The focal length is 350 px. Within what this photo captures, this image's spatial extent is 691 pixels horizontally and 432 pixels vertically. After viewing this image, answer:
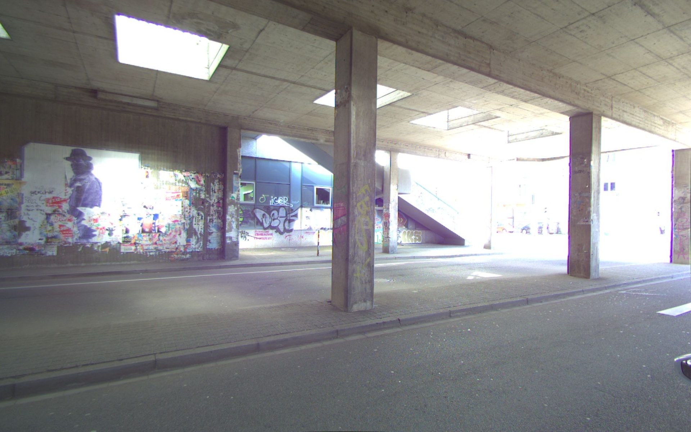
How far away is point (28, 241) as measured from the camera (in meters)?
9.70

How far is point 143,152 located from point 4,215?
147 inches

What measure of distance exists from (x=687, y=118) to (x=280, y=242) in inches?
631

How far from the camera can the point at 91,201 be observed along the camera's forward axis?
34.2 ft

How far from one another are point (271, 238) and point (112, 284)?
945 centimetres

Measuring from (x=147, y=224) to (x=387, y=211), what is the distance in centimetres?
940

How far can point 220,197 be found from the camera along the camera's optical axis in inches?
486

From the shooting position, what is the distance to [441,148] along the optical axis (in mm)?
17666

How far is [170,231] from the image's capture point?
1150 centimetres

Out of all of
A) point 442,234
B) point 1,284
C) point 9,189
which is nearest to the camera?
point 1,284

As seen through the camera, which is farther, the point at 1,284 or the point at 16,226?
the point at 16,226

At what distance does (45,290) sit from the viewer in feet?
22.8

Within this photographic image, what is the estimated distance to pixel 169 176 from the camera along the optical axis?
452 inches

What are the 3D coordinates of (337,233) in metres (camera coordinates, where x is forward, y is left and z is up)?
(5.43, 0.16, -0.22)

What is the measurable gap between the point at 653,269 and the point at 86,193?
16736 millimetres

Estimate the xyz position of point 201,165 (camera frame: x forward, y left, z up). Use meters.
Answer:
(11.97, 4.95, 1.73)

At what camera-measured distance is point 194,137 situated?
1186 cm

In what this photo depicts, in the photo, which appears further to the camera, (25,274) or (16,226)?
(16,226)

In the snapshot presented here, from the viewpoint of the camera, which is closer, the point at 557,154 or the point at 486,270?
the point at 486,270

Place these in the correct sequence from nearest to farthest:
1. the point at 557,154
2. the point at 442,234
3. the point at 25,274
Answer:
1. the point at 25,274
2. the point at 557,154
3. the point at 442,234

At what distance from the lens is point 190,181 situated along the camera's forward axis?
11803mm

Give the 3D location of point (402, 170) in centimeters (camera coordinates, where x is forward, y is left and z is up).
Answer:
(1711, -265, 225)

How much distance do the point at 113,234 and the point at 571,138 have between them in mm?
13230
